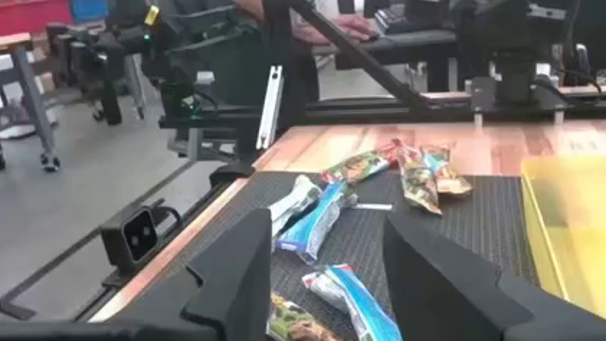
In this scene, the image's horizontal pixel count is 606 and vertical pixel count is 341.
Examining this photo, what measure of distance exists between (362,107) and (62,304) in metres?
1.57

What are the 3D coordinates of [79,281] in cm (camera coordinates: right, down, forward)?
(-93.4, 46.3, 192.8)

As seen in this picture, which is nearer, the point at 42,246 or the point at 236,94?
the point at 236,94

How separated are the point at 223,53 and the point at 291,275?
1.934ft

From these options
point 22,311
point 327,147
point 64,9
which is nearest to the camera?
point 327,147

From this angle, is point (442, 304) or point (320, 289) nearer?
point (442, 304)

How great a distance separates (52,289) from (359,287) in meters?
1.93

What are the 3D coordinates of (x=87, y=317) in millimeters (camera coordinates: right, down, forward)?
(-181, 123, 388)

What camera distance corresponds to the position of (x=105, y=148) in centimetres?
343.9

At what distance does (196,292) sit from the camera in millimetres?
67

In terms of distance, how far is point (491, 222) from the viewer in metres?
0.46

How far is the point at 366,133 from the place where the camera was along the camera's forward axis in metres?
0.74

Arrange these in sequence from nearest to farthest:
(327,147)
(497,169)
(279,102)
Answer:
(497,169)
(327,147)
(279,102)

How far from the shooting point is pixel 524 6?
51.5cm

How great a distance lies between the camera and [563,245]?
40.6 centimetres

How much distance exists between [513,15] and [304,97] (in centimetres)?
37.4

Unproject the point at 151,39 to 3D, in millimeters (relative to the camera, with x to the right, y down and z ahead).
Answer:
(-278, -240, 833)

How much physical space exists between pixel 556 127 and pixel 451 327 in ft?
2.22

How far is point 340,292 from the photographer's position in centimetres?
34.1

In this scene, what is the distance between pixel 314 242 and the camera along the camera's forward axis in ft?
1.44

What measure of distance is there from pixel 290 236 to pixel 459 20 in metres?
0.32

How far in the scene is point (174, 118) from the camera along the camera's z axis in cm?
90.2

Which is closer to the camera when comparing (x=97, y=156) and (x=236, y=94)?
(x=236, y=94)
